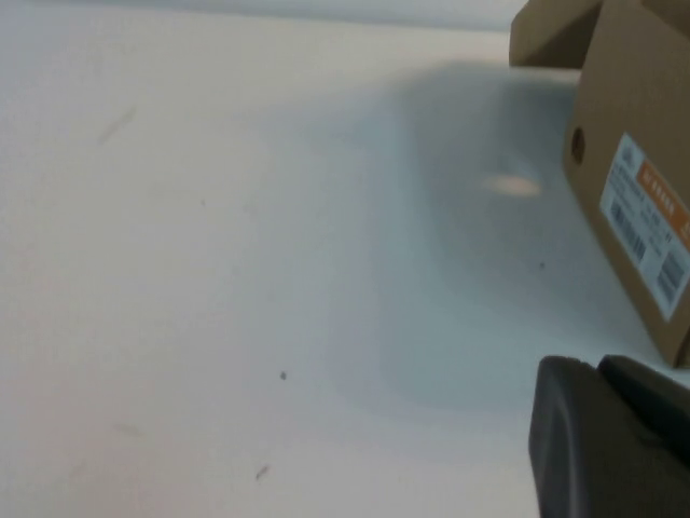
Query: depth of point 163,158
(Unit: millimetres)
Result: 441 mm.
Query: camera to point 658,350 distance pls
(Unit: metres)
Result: 0.323 m.
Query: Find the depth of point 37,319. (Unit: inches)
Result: 12.0 in.
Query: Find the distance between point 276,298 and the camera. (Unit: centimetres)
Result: 33.1 cm.
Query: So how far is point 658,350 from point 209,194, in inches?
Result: 10.5 in.
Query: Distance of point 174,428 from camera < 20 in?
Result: Yes.
